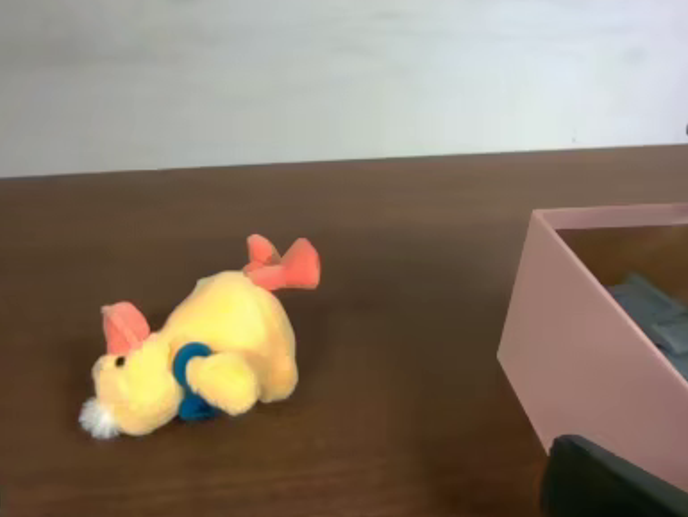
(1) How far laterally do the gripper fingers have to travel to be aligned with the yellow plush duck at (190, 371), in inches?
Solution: 1.7 inches left to line up with the yellow plush duck at (190, 371).
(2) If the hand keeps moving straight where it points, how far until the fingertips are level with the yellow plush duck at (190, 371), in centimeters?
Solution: About 17.2 centimeters, forward only.
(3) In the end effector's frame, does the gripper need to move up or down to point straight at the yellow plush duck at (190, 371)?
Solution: In the gripper frame, pointing straight at the yellow plush duck at (190, 371) requires the gripper to move down.
